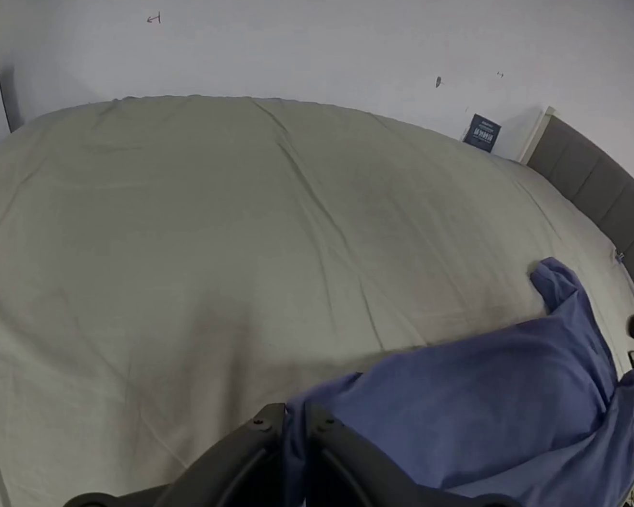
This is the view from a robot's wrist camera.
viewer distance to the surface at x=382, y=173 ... 45.0 centimetres
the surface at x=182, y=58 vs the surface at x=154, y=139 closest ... The surface at x=154, y=139
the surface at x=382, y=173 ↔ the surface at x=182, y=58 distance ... 75.9 centimetres
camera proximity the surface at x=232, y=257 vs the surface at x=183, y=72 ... The surface at x=232, y=257
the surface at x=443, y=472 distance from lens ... 13.8 centimetres
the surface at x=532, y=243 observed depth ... 43.8 centimetres
